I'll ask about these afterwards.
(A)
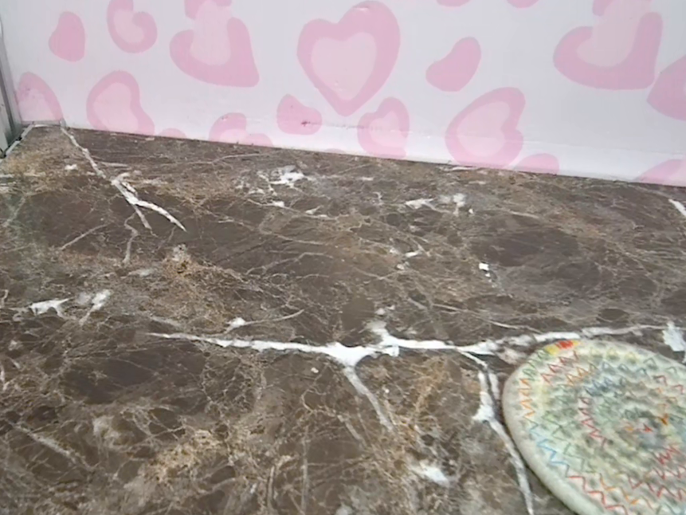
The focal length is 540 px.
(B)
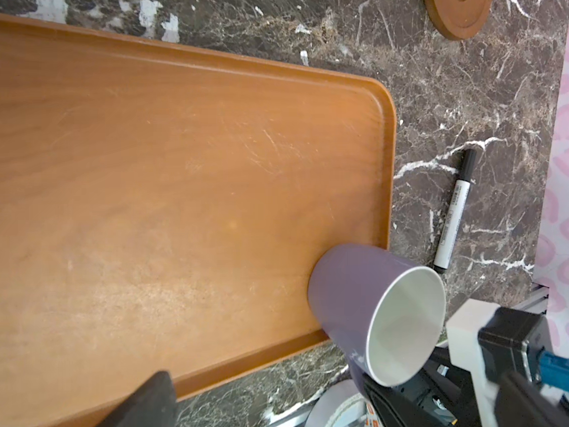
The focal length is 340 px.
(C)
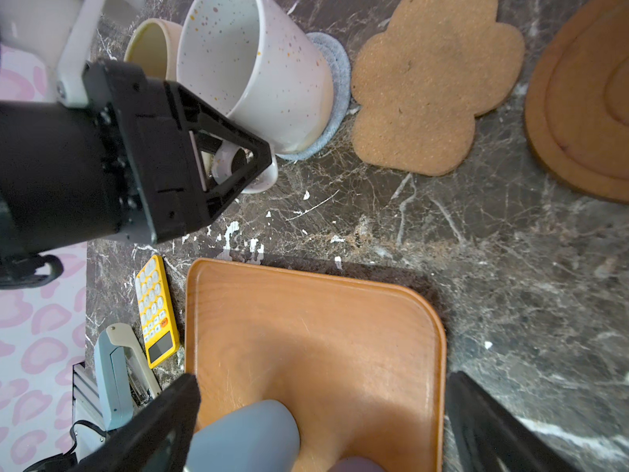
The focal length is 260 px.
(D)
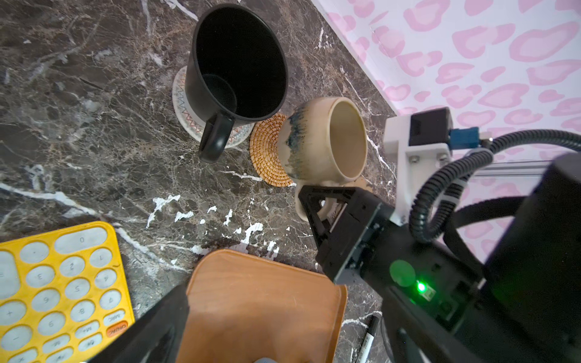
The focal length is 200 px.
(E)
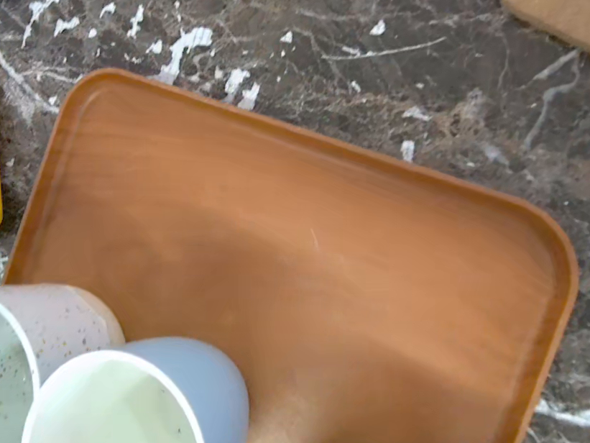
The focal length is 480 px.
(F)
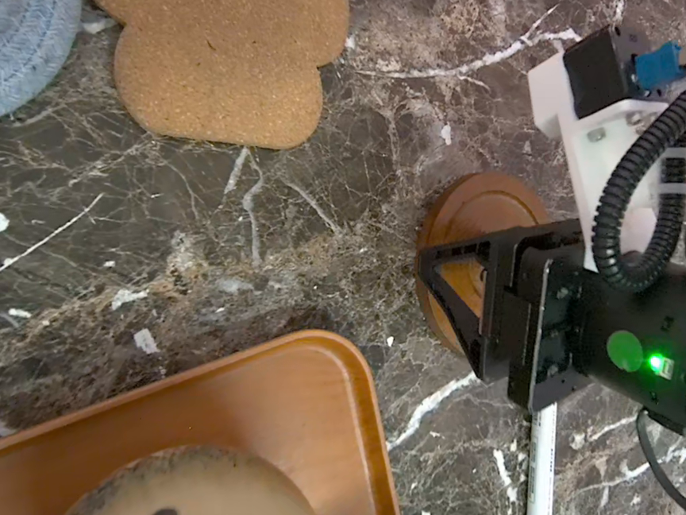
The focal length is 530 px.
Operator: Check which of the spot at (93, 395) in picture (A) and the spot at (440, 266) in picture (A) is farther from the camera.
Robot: The spot at (440, 266) in picture (A)
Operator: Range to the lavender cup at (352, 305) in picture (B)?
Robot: 24.0cm
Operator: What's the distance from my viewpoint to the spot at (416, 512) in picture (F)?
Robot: 31.1cm
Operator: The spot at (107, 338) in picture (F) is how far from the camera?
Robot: 24.4cm
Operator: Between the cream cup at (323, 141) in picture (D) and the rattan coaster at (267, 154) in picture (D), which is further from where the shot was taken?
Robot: The rattan coaster
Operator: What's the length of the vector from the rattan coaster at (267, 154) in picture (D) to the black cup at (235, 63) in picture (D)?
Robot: 11.9cm
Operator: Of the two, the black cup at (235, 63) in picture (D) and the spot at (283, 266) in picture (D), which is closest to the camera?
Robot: The black cup at (235, 63) in picture (D)
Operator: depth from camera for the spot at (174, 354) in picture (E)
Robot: 21.2cm
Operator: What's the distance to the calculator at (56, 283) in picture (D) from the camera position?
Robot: 17.5cm
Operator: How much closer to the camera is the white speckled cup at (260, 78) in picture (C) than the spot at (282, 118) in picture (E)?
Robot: 13.6cm
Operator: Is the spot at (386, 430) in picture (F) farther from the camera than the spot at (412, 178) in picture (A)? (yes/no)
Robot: No
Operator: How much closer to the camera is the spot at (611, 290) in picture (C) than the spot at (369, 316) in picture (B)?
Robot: 8.0cm
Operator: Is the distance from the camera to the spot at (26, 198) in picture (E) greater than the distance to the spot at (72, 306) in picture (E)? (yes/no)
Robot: Yes
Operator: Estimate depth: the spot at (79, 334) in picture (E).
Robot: 23.6cm
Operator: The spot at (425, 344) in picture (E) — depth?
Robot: 26.5cm
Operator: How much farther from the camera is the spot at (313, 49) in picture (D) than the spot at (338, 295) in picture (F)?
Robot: 8.2cm
